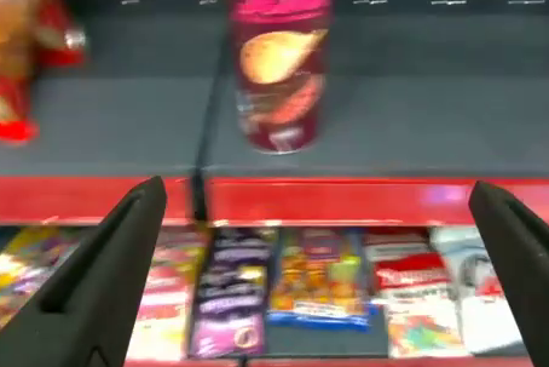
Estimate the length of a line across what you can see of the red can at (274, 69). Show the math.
Physical span: about 6.2 cm
Edges: (236, 69), (323, 69)
Apparent span = 323 - 236 = 87 px
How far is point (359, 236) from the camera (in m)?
0.742
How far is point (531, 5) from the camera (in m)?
0.495
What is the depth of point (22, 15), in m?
0.372
